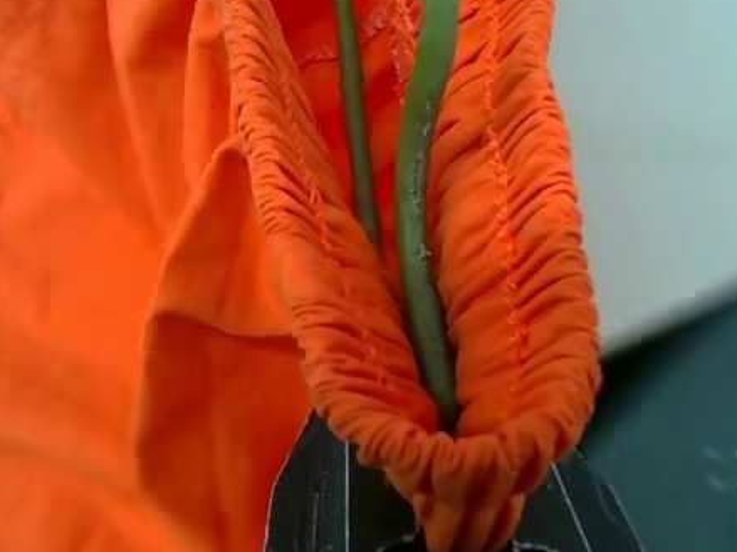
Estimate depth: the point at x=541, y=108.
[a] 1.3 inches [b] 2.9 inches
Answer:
b
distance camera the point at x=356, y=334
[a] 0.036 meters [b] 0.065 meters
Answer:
b
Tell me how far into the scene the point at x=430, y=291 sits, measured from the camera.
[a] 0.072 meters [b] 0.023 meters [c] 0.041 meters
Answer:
a
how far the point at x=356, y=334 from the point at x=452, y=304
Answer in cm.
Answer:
1.1 centimeters
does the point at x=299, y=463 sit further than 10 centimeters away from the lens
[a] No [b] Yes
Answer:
a
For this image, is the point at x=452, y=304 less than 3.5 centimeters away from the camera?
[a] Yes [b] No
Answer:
b
